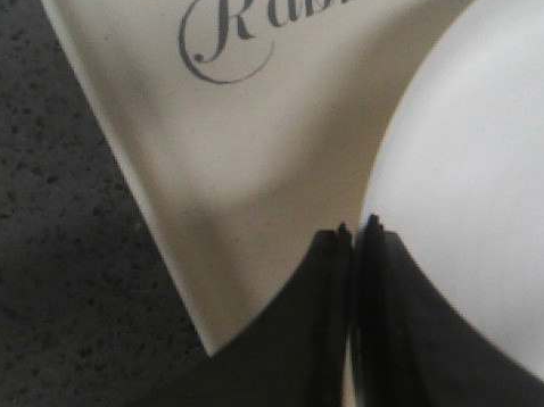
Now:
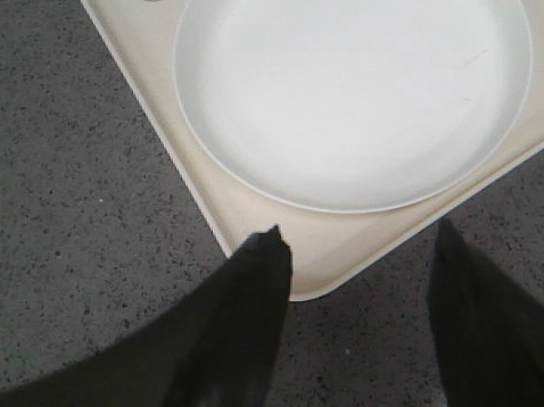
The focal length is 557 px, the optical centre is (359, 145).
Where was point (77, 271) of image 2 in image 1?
out of view
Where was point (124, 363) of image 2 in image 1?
on the gripper
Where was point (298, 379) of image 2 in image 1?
out of view
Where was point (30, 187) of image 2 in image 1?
out of view
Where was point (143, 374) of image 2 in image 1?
on the gripper
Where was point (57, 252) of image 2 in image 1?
out of view
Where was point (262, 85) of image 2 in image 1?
hidden
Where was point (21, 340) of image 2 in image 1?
out of view
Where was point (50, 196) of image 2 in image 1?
out of view
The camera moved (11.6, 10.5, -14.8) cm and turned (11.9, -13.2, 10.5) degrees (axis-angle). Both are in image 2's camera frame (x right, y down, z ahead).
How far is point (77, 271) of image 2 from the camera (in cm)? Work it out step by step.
Match in image 1: out of view, so can't triangulate
Depth: about 26.4 cm
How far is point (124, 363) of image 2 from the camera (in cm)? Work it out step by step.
Match in image 1: it moves with the camera, so can't triangulate
Depth: about 7.1 cm
